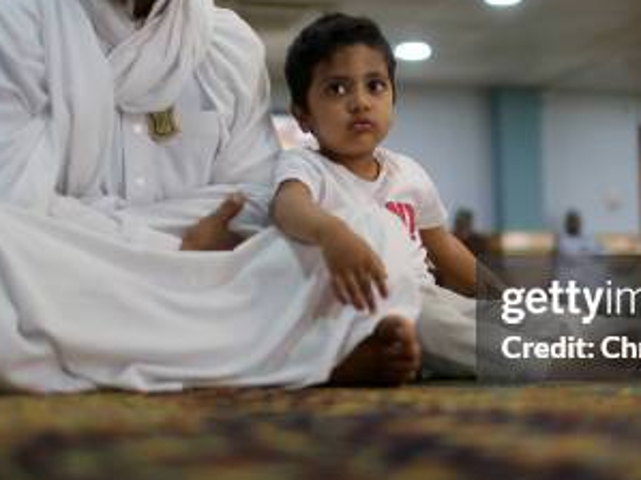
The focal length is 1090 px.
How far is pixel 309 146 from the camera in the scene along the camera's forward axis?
249 cm

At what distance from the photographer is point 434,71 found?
40.1 feet

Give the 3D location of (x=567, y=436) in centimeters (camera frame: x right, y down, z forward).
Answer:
(29, 23, 130)

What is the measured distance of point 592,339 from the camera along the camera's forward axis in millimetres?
2122

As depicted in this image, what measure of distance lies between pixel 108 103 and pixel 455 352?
2.94 feet

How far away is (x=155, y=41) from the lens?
2388mm

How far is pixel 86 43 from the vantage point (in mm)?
2273

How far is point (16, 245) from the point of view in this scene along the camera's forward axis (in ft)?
6.18

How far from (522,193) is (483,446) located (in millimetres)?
12376

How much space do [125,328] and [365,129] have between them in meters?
0.66

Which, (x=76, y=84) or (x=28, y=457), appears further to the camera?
(x=76, y=84)

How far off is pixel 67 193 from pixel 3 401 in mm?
663

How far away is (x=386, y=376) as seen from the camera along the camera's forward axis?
2.06 meters

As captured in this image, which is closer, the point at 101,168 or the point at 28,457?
the point at 28,457

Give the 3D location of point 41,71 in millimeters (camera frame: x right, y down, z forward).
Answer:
(-570, -345, 2242)

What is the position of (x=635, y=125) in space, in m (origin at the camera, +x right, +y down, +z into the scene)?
(4.08, -1.48, 13.99)

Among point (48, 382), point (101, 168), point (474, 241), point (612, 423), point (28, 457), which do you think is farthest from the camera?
point (474, 241)

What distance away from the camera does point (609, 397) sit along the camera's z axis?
5.85ft

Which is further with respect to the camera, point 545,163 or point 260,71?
point 545,163

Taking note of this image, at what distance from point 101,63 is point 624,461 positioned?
1.51 m

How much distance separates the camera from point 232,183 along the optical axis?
243 centimetres

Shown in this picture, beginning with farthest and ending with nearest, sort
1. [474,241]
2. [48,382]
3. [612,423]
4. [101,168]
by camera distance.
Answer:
[474,241] > [101,168] > [48,382] > [612,423]

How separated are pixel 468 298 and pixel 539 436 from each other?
3.83 feet
